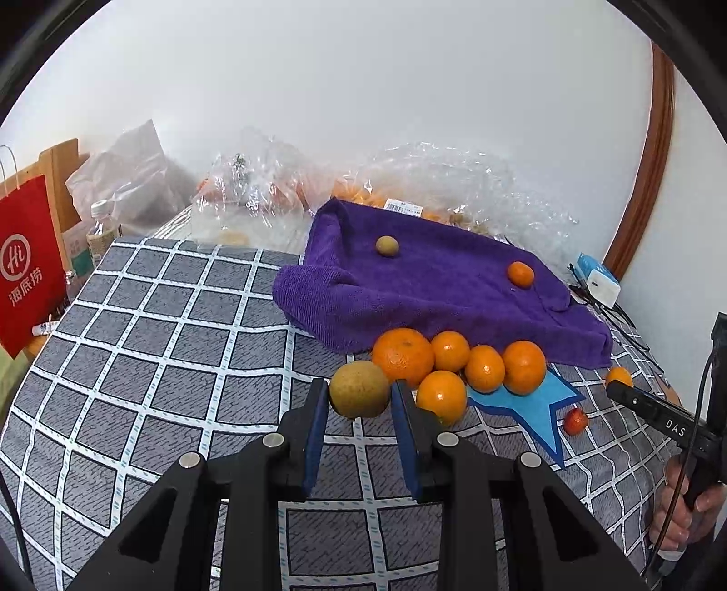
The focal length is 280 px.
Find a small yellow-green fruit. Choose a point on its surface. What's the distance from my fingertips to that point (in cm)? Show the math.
Where the fingertips would meet: pixel (358, 388), depth ≈ 13.1 cm
Small yellow-green fruit: pixel (359, 390), depth ≈ 11.4 cm
Forward = object depth − fingertip depth = 11.4 − 13.1 = -1.7 cm
Right of the fingertips ≈ 0.0 cm
Down from the fingertips ≈ -0.4 cm
Distance = √(forward² + right² + down²) = √((-1.7)² + 0.0² + (-0.4)²) = 1.7 cm
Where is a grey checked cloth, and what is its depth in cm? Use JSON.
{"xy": [175, 352], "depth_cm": 15.5}
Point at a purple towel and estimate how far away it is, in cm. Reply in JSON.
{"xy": [445, 280], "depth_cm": 29.9}
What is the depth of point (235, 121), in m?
0.388
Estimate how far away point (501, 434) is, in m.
0.161
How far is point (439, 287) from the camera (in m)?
0.283
